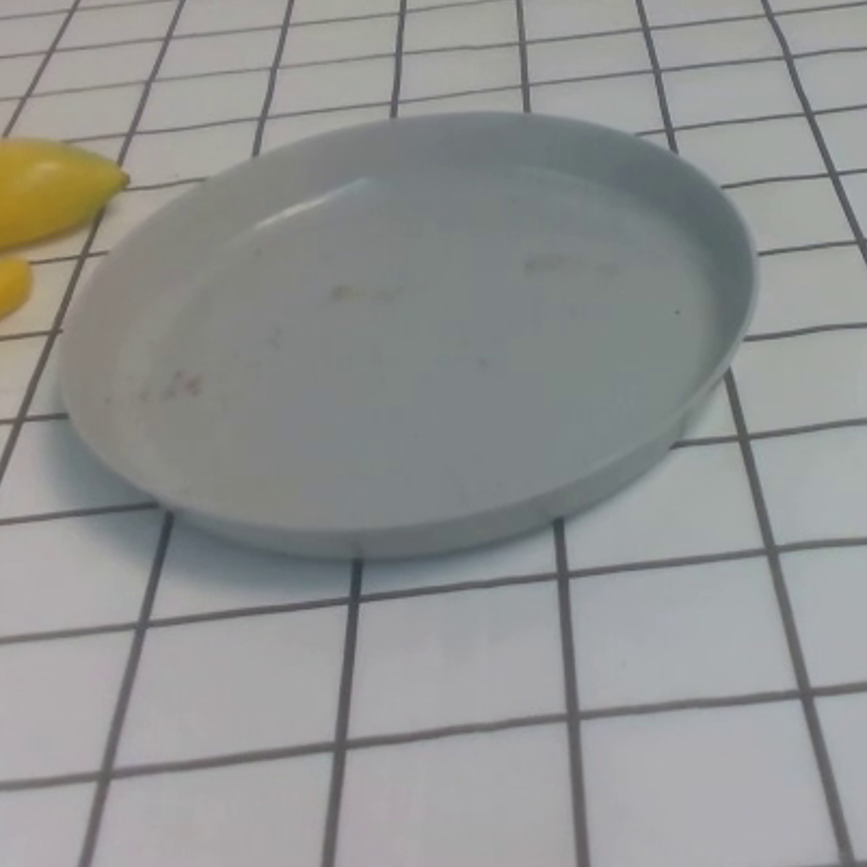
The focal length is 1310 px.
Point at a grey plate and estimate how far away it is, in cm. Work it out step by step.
Position in the image: (411, 336)
Opposite edges: (62, 383), (752, 291)
Apparent span = √((752 - 62)² + (383 - 291)²) = 696 px
True span ≈ 18.3 cm
Depth = focal length × true span / apparent span = 1310 × 18.3 / 696 = 34.4 cm
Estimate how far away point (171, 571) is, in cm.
31.1
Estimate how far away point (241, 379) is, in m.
0.359
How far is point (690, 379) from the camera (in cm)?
34.3
